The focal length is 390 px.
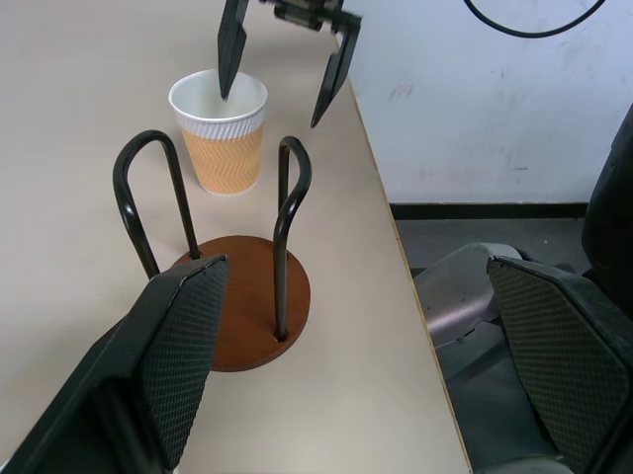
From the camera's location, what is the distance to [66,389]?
58 millimetres

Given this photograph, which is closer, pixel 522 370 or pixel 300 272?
pixel 522 370

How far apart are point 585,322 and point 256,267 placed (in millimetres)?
238

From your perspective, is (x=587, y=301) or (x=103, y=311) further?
(x=103, y=311)

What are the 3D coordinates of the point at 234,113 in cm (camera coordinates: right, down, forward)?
(-6.8, -10.6, 32.2)

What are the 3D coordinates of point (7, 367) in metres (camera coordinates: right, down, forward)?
(-0.192, 0.079, 0.238)

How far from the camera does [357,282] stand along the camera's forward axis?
0.961 ft

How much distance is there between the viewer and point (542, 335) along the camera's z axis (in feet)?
0.263

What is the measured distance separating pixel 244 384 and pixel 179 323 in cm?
18.6

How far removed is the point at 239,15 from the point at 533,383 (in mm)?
291

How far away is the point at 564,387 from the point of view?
73 mm

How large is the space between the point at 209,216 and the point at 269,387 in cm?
15.1

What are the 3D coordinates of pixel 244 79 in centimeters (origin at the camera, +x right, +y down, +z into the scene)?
(-5.8, -12.9, 31.0)

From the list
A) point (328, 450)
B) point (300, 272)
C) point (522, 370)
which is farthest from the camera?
point (300, 272)

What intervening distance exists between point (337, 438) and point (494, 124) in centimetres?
103.1

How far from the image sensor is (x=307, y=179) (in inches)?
6.90

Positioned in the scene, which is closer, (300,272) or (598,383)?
(598,383)

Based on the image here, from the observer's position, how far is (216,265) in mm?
94

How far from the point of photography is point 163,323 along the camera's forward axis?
0.217ft

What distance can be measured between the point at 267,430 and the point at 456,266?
1.027ft

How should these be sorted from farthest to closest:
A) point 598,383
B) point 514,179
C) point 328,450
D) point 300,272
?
1. point 514,179
2. point 300,272
3. point 328,450
4. point 598,383

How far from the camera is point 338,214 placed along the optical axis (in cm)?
33.4

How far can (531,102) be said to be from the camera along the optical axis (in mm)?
986
